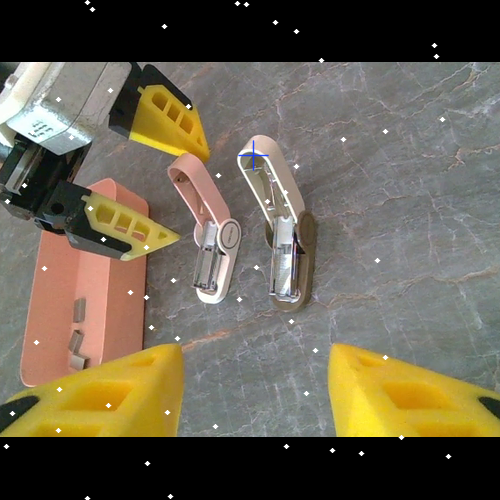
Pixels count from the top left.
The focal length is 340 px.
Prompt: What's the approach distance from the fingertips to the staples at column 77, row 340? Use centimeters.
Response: ~19.4 centimetres

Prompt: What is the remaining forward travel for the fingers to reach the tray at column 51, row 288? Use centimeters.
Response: ~22.6 centimetres

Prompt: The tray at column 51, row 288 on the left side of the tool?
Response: yes

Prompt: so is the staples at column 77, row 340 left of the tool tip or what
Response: yes

